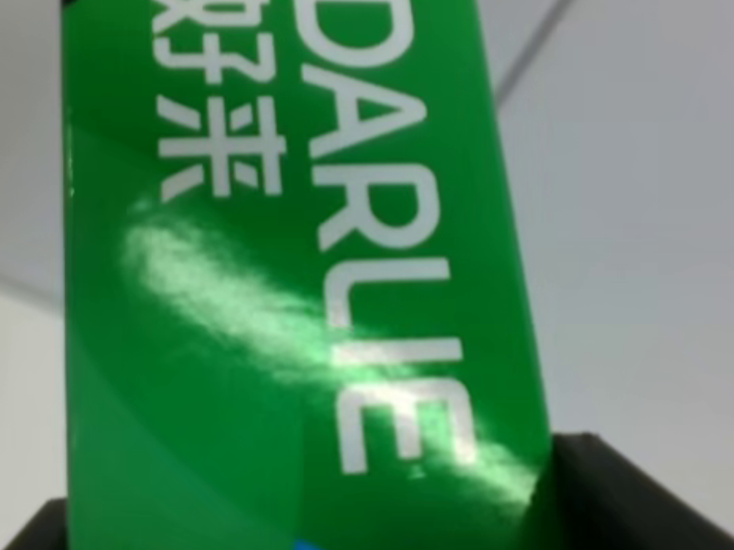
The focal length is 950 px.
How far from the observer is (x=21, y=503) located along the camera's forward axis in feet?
1.666

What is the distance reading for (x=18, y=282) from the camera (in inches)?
22.93

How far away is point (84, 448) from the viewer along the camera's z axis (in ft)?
0.304

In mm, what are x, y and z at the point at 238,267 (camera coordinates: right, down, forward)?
(-14, -1, 101)

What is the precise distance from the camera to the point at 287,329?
0.327ft

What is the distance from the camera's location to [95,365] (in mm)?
95

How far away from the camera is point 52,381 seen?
55.6 cm

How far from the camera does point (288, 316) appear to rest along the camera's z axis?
0.100 meters

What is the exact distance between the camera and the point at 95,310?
9.7cm

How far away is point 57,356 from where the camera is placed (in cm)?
56.7
